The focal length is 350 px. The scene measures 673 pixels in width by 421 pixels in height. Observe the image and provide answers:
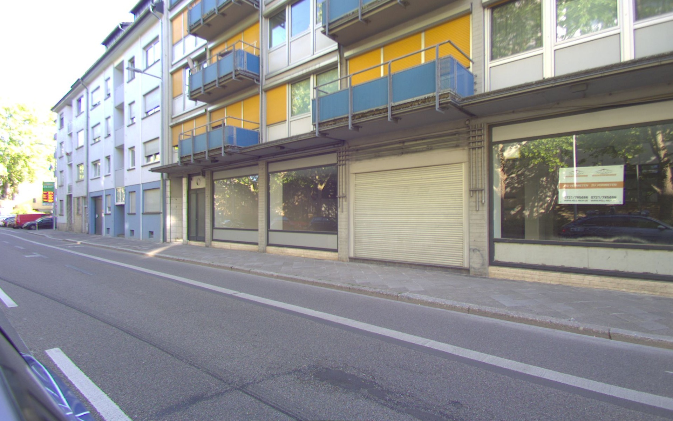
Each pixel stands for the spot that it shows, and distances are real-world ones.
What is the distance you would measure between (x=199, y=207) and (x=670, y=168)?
18.5 meters

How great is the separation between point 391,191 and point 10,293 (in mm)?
8769

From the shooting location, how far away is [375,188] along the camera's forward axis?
9.91 m

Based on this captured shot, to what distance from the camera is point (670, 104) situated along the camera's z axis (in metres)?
5.89

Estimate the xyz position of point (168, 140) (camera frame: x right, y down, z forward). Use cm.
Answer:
(-865, -356, 1864)

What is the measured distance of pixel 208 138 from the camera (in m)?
13.2

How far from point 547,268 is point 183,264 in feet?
35.7

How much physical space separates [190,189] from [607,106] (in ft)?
52.9

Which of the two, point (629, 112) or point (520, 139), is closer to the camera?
point (629, 112)

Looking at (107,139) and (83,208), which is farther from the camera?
(83,208)

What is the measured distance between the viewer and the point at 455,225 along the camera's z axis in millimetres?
8352

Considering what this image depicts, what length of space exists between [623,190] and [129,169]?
81.1 ft

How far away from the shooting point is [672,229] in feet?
52.1

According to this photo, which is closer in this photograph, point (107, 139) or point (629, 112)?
point (629, 112)

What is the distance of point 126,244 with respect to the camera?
19833 mm

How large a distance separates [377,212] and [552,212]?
8.19 meters

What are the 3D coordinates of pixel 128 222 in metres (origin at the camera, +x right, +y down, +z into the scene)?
(-13.05, 0.81, 22.53)

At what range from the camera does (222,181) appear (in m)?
16.0

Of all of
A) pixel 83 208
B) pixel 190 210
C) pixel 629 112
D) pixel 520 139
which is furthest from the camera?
pixel 83 208

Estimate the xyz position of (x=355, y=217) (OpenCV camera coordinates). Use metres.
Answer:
(0.71, 0.24, 10.36)

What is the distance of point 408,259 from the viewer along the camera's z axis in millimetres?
9178

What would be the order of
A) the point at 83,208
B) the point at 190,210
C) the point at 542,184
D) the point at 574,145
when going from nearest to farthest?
the point at 574,145 → the point at 542,184 → the point at 190,210 → the point at 83,208

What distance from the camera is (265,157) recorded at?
13.0 meters
